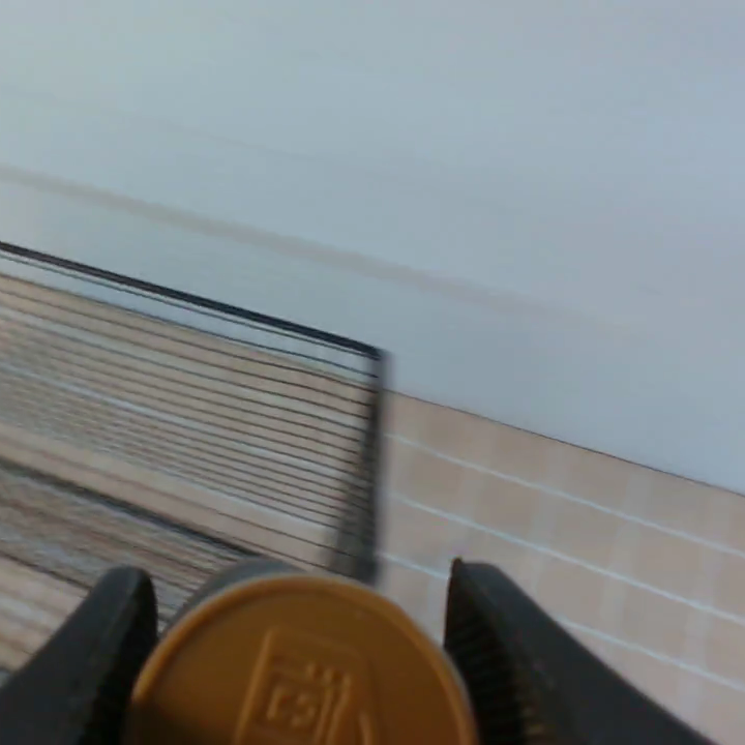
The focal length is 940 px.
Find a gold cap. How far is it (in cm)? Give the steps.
Position in the image: (301, 674)
Endpoints: (149, 658), (448, 658)
Apparent size = 448 - 149 = 299 px
Physical size ≈ 2.8 cm
Distance from the camera = focal length * physical size / apparent size = 940 * 2.8 / 299 = 8.8 cm
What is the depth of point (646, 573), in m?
0.564
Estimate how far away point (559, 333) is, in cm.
51.4
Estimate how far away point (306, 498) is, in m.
0.611
